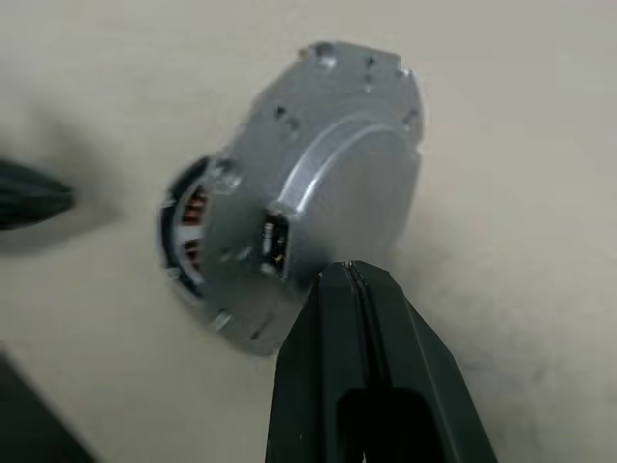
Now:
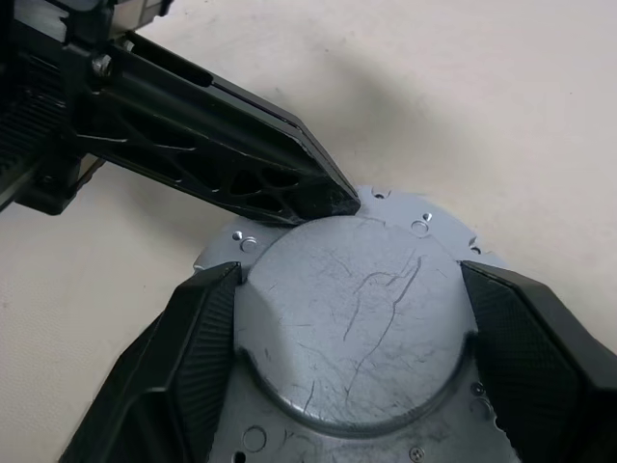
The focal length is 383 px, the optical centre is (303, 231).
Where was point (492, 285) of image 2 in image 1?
on the gripper
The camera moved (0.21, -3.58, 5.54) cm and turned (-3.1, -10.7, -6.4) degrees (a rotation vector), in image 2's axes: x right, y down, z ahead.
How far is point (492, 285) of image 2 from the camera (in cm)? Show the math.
In image 1: it moves with the camera, so can't triangulate
Depth by eye ≈ 8.2 cm
